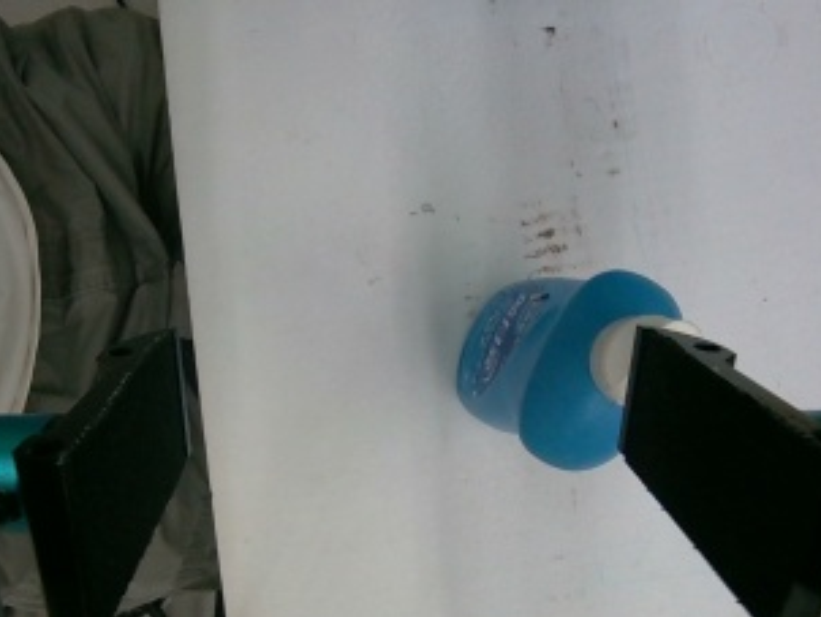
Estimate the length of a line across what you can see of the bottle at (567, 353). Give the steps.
True size: about 7.5 cm
Edges: (515, 430), (622, 273)
Apparent size = sqrt((622 - 515)^2 + (430 - 273)^2) = 190 px
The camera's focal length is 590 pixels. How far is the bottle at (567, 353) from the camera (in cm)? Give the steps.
Depth = focal length * true size / apparent size = 590 * 7.5 / 190 = 23.3 cm
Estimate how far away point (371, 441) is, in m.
0.39
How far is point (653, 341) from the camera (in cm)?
9.6
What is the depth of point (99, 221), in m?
0.41
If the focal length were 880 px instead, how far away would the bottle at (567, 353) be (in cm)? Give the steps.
Depth = focal length * true size / apparent size = 880 * 7.5 / 190 = 34.7 cm
